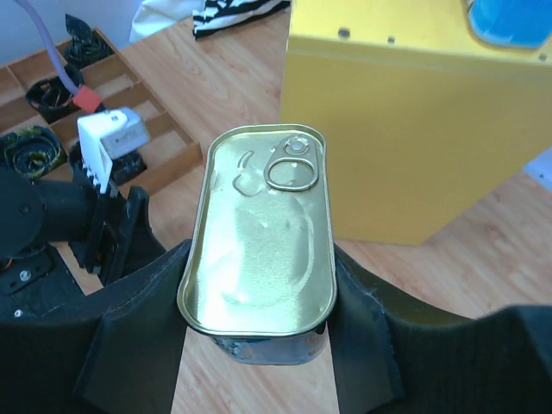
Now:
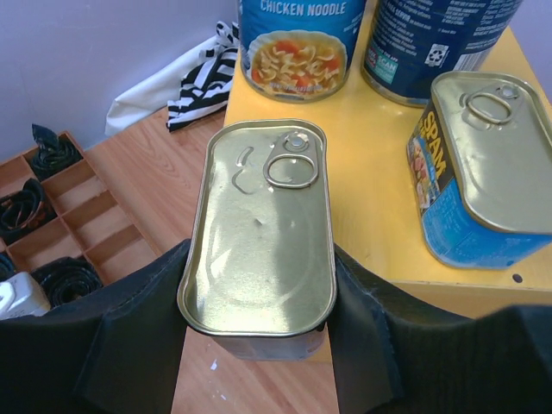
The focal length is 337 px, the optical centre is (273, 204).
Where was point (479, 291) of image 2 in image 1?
[512, 69]
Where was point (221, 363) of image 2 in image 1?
hidden
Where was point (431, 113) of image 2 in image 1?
out of view
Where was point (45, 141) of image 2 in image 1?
[77, 33]
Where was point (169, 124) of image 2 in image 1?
[195, 30]
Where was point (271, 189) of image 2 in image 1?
moved
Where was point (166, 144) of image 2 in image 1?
[192, 51]
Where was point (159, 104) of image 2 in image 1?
[184, 14]
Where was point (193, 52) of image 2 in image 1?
out of view
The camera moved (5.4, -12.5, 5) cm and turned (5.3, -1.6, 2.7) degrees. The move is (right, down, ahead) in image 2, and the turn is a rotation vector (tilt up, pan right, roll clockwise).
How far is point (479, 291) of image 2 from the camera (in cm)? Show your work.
In image 1: (512, 69)
Lens distortion: small
With the camera's turn undone = (512, 69) rotated by (-5.3, 1.6, -2.7) degrees = (512, 91)
Shift in y = 91 − 291 = -200 px
Pixels from centre = 91 − 204 = -113 px
Depth = (focal length × move down − pixels from centre × move ahead) ÷ shift = (337 × (-12.5) − (-113) × 5) ÷ (-200) = (-4212.5 − (-565)) ÷ (-200) = -3647.5 ÷ (-200) = 18.2 cm
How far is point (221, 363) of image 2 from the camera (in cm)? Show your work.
In image 1: hidden, so can't triangulate
Depth by eye ≈ 46.6 cm
